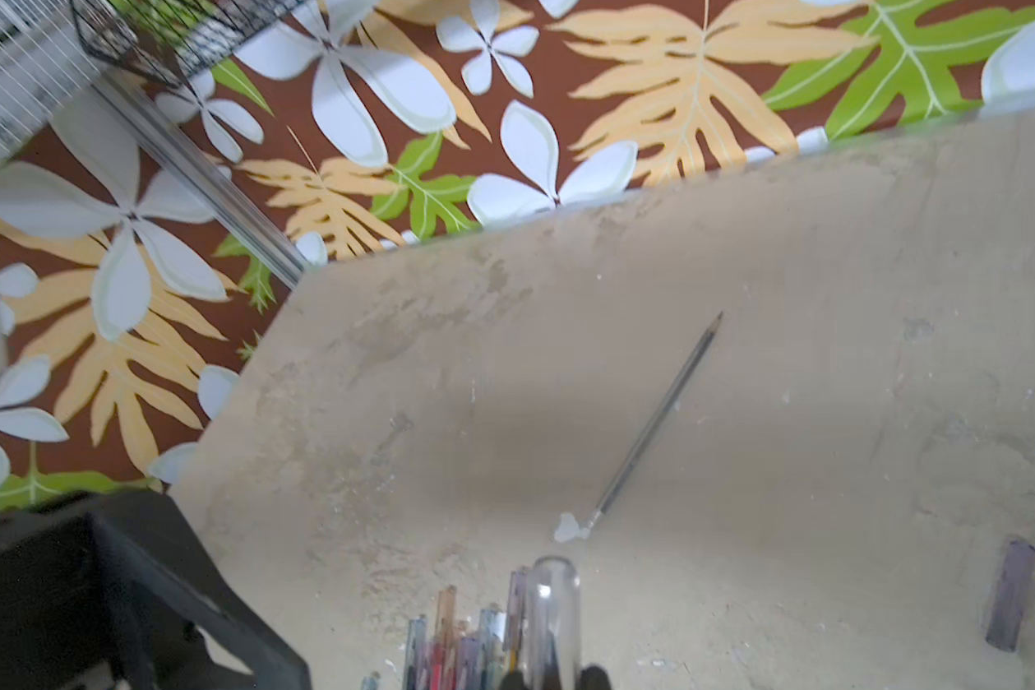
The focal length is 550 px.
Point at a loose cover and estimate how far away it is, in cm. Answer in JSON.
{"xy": [1010, 595], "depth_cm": 25.3}
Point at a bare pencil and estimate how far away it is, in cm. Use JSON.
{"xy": [655, 419], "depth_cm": 39.3}
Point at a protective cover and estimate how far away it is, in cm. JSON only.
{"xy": [554, 608], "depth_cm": 9.0}
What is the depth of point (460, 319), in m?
0.58
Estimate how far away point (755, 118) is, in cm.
49.8
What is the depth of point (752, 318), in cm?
40.4
